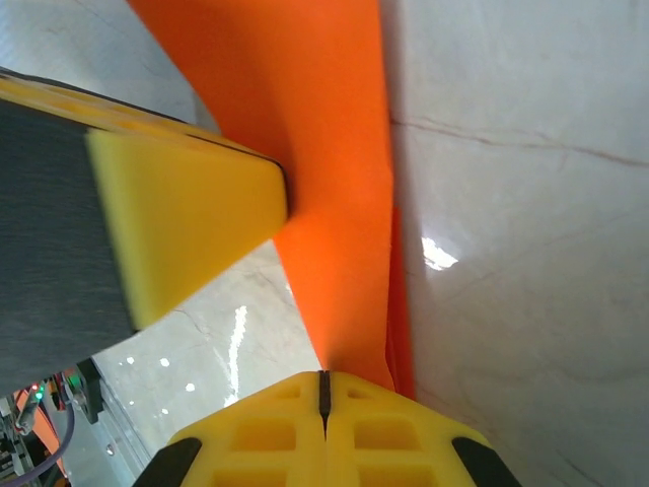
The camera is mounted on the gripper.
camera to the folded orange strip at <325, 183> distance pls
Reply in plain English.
The camera is 8.3 centimetres from the folded orange strip at <325, 183>.
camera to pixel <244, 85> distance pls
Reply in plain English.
The camera is 9.2 centimetres from pixel <244, 85>.
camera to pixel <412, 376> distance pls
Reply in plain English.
The camera is 8.3 centimetres from pixel <412, 376>.
